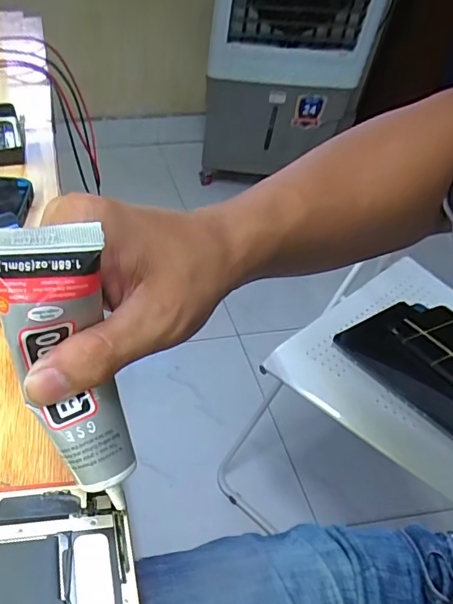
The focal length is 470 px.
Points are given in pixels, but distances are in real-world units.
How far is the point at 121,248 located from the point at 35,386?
6.2 centimetres

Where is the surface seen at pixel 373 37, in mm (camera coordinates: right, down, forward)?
(429, -782, 1954)

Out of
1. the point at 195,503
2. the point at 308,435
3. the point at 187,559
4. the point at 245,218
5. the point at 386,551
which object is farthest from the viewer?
the point at 308,435

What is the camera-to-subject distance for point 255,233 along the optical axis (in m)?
0.25

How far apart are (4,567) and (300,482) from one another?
992 mm

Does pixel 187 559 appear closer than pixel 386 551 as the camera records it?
Yes

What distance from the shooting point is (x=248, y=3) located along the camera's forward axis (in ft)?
5.43

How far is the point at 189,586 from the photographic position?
0.30 metres

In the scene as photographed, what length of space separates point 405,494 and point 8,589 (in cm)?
108.2

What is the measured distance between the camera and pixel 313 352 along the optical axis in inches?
30.17

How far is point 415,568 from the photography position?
351mm

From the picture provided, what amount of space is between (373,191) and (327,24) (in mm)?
1588

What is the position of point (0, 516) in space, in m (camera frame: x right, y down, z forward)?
(-0.106, 0.102, 0.191)

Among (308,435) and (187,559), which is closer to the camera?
(187,559)

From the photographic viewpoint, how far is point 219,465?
1.02 m

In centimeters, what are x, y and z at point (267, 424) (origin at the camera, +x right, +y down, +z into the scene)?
(9.4, 29.7, 110.0)

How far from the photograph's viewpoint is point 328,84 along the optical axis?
189.4cm

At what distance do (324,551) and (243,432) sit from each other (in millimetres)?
725

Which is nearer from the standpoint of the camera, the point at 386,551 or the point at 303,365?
the point at 386,551

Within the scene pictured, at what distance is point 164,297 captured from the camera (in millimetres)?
194

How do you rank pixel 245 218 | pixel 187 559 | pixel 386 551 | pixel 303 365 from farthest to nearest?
pixel 303 365
pixel 386 551
pixel 187 559
pixel 245 218

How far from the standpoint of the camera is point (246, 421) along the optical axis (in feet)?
3.51

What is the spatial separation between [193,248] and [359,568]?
11.28 inches
